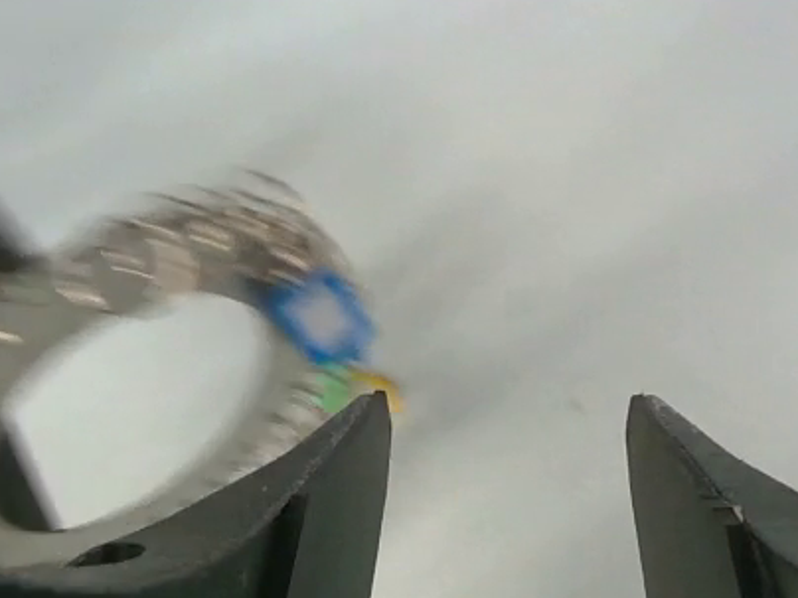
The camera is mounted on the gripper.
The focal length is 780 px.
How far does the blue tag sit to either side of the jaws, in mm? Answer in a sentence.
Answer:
The left/right displacement of the blue tag relative to the tool tip is 59 mm left.
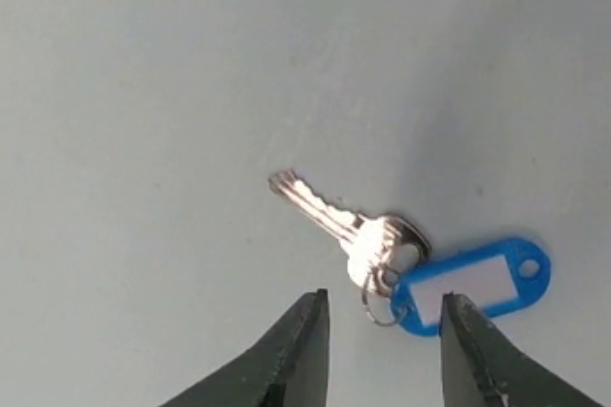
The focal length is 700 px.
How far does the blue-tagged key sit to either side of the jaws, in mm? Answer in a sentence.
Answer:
The left/right displacement of the blue-tagged key relative to the tool tip is 35 mm right.
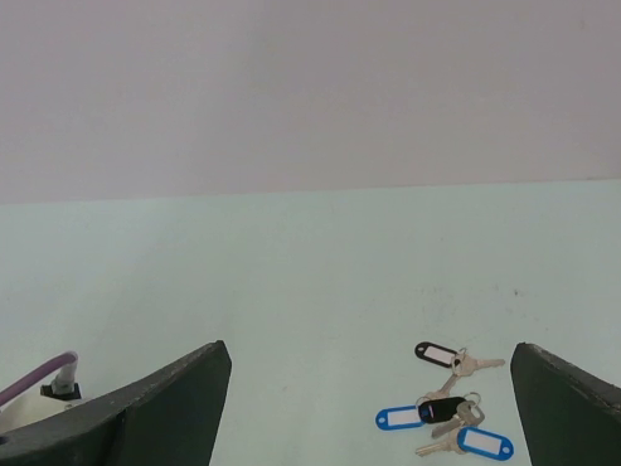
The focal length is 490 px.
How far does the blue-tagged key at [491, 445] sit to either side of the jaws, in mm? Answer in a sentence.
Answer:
The left/right displacement of the blue-tagged key at [491, 445] relative to the tool tip is 104 mm right.
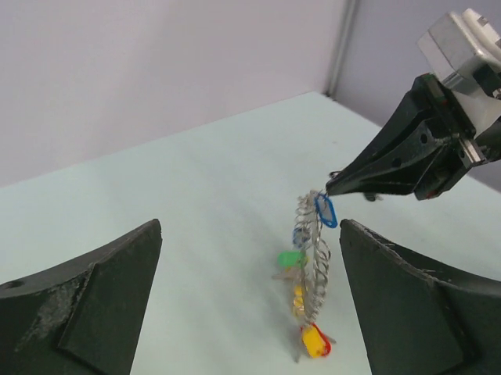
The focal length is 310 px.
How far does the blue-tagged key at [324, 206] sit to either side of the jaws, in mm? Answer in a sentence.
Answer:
The left/right displacement of the blue-tagged key at [324, 206] relative to the tool tip is 78 mm right.
